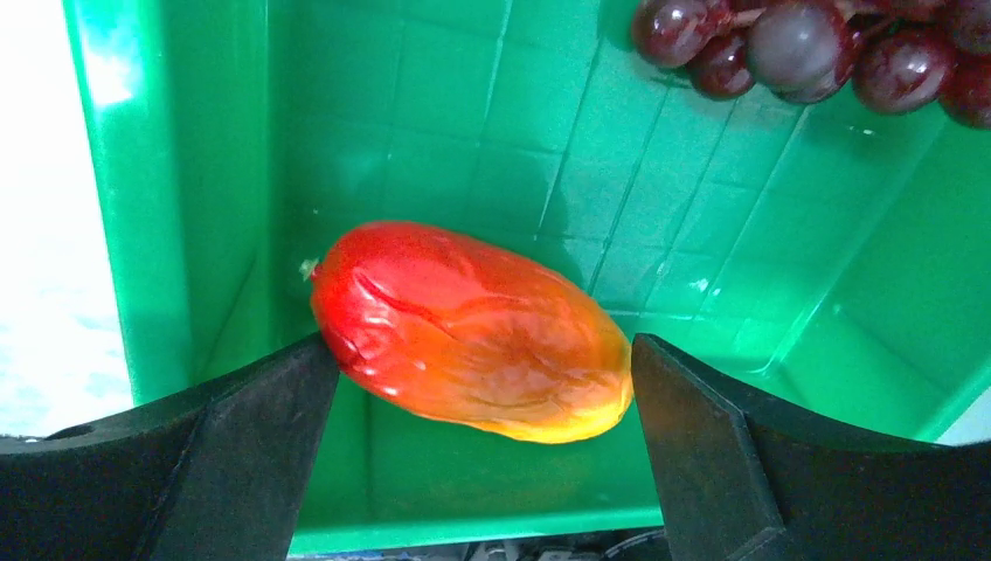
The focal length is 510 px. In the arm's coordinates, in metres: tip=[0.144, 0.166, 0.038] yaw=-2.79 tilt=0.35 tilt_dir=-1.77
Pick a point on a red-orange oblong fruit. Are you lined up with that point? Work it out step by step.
Red-orange oblong fruit: pixel (463, 330)
Spot straight below the gripper: (485, 341)
Offset right in the picture ~ -0.007 m
Offset up in the picture ~ 0.019 m
Picture right, in the arm's axes = (cos(yaw), sin(yaw)) = (cos(-2.79), sin(-2.79)) = (-0.939, -0.344)
Picture up, in the arm's axes = (-sin(yaw), cos(yaw)) = (0.344, -0.939)
Move = offset right * picture right + offset up * picture up = -0.007 * (-0.939, -0.344) + 0.019 * (0.344, -0.939) = (0.013, -0.015) m
Goal = tip + move = (0.144, 0.166) + (0.013, -0.015) = (0.157, 0.151) m
Length of the move = sqrt(0.013**2 + (-0.015)**2) = 0.01985 m
Lined up (within 0.02 m)? 0.01985 < 0.02, so yes
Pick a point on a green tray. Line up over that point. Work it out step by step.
Green tray: pixel (766, 224)
Spot straight below the gripper: (485, 341)
Offset right in the picture ~ 0.109 m
Offset up in the picture ~ 0.012 m
Picture right, in the arm's axes = (cos(yaw), sin(yaw)) = (cos(-2.79), sin(-2.79)) = (-0.939, -0.344)
Picture up, in the arm's axes = (-sin(yaw), cos(yaw)) = (0.344, -0.939)
Move = offset right * picture right + offset up * picture up = 0.109 * (-0.939, -0.344) + 0.012 * (0.344, -0.939) = (-0.098, -0.049) m
Goal = tip + move = (0.144, 0.166) + (-0.098, -0.049) = (0.046, 0.117) m
Length of the move = sqrt((-0.098)**2 + (-0.049)**2) = 0.110 m
Lined up before the move (within 0.02 m)? 0.110 >= 0.02, so no
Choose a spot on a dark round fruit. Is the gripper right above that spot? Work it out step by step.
Dark round fruit: pixel (902, 69)
Spot straight below the gripper: (485, 341)
Offset right in the picture ~ 0.097 m
Offset up in the picture ~ 0.074 m
Picture right, in the arm's axes = (cos(yaw), sin(yaw)) = (cos(-2.79), sin(-2.79)) = (-0.939, -0.344)
Picture up, in the arm's axes = (-sin(yaw), cos(yaw)) = (0.344, -0.939)
Move = offset right * picture right + offset up * picture up = 0.097 * (-0.939, -0.344) + 0.074 * (0.344, -0.939) = (-0.066, -0.103) m
Goal = tip + move = (0.144, 0.166) + (-0.066, -0.103) = (0.078, 0.063) m
Length of the move = sqrt((-0.066)**2 + (-0.103)**2) = 0.122 m
Lined up (within 0.02 m)? 0.122 >= 0.02, so no
